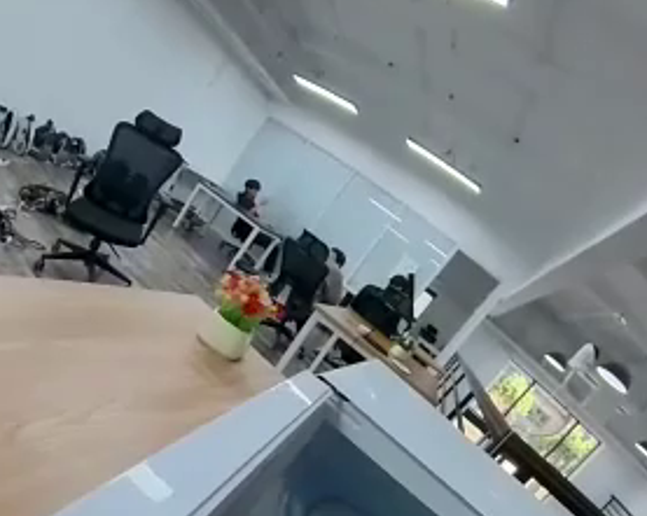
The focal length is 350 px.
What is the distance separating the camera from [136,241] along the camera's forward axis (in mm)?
2228

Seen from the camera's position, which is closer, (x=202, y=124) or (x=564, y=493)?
(x=564, y=493)

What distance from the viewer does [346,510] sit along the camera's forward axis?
44.7 centimetres

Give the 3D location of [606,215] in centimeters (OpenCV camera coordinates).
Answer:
(313.3, -71.8, 345.6)

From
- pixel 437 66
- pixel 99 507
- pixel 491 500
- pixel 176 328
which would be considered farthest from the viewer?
pixel 437 66

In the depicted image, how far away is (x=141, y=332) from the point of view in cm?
68.4

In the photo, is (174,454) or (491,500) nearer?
(174,454)

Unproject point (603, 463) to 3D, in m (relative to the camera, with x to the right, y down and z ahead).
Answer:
(4.686, 3.064, 4.019)

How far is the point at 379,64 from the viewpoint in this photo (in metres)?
4.897

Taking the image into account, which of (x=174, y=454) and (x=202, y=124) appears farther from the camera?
(x=202, y=124)

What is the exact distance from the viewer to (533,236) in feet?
15.655

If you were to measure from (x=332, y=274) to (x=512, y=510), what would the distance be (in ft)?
9.735

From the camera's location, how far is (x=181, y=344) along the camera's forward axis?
740mm

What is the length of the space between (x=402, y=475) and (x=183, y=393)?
0.450 meters

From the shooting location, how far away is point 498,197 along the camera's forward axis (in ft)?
16.352

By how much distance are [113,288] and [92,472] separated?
0.526m

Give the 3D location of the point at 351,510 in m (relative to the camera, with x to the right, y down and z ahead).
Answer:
(0.035, 0.389, 0.453)

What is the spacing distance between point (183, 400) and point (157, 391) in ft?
0.155

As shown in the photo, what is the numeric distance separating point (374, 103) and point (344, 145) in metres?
0.788

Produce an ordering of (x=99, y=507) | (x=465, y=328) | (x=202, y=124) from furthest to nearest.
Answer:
(x=202, y=124)
(x=465, y=328)
(x=99, y=507)

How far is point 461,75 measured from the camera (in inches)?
155.95

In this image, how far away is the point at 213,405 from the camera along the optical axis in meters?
0.603

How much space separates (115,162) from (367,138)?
410.7cm
